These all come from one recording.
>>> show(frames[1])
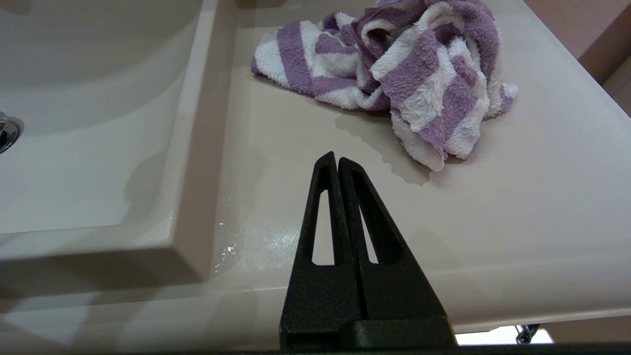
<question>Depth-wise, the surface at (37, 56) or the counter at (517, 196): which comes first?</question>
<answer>the counter at (517, 196)</answer>
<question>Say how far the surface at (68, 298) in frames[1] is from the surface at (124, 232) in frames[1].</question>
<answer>around 8.5 cm</answer>
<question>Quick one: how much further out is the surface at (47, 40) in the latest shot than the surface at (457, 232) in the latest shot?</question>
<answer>around 15.6 cm</answer>
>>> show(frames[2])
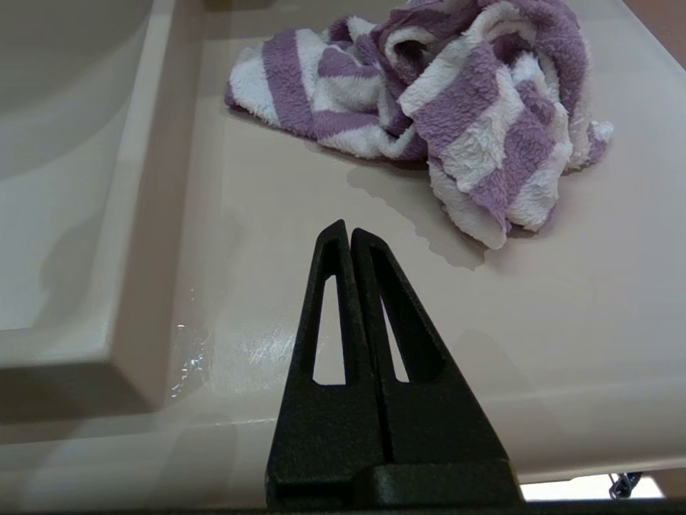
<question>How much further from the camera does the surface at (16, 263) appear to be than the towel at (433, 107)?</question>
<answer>around 5.0 cm</answer>
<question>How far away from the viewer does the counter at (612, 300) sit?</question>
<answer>around 24.4 cm</answer>
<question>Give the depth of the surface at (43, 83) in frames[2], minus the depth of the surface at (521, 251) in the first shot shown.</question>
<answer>15.8 cm</answer>
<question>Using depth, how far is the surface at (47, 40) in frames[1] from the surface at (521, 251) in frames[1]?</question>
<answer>around 54.7 cm</answer>
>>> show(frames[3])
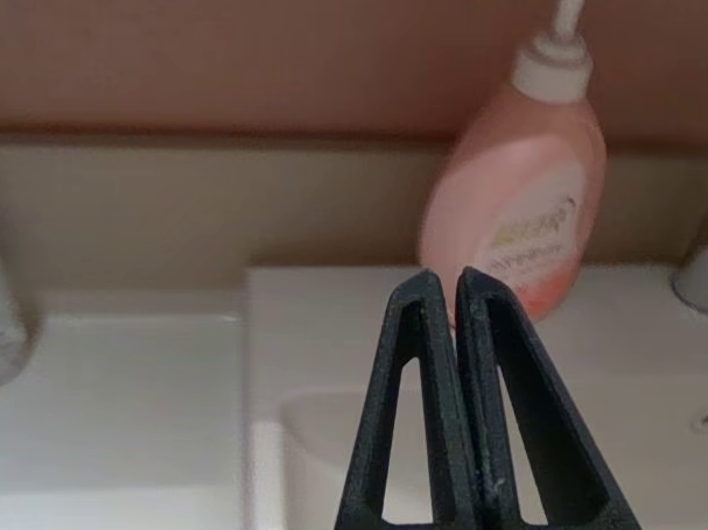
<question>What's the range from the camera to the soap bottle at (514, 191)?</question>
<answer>around 38.8 cm</answer>
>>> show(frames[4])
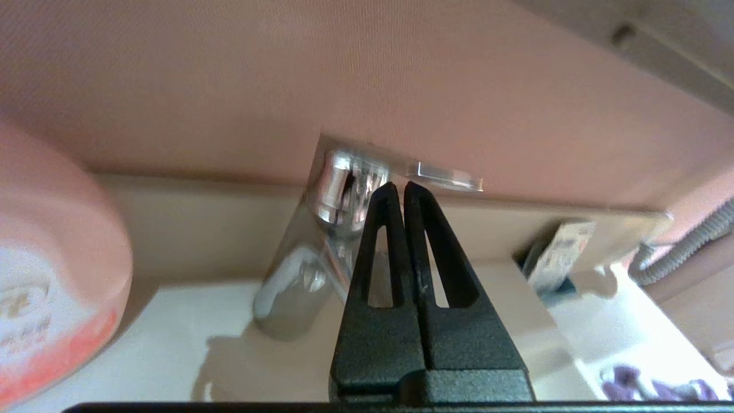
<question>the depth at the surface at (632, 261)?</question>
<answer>around 59.7 cm</answer>
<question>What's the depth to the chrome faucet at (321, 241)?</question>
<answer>around 21.1 cm</answer>
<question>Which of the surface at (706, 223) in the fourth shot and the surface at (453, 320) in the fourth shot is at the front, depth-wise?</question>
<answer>the surface at (453, 320) in the fourth shot</answer>
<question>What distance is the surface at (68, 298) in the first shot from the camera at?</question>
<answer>around 21.1 cm</answer>
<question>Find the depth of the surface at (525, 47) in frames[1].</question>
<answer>around 33.8 cm</answer>
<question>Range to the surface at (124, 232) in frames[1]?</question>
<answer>around 17.6 cm</answer>
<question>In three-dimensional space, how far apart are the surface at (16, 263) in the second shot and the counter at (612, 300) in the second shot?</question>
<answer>around 35.5 cm</answer>
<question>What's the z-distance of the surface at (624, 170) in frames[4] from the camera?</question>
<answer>around 41.7 cm</answer>
